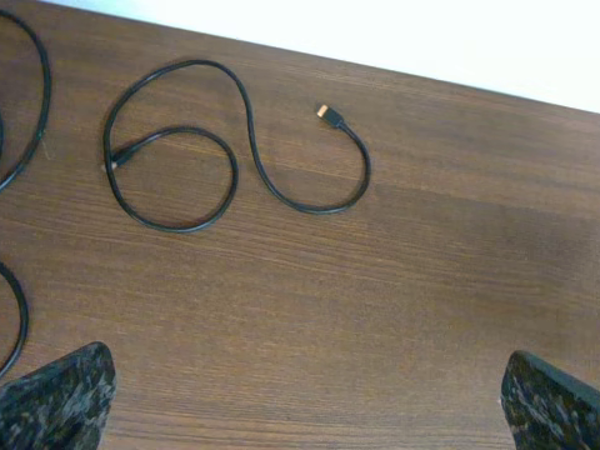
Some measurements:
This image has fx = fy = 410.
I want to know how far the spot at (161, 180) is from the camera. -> The camera is 413 mm from the spot at (161, 180).
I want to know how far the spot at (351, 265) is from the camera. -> The camera is 408 mm from the spot at (351, 265).
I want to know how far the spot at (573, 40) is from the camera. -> The camera is 404 mm from the spot at (573, 40).
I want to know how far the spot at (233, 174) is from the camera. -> The camera is 422 mm from the spot at (233, 174).
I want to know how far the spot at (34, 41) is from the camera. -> The camera is 441 mm from the spot at (34, 41).
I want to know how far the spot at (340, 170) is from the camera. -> The camera is 437 mm from the spot at (340, 170).
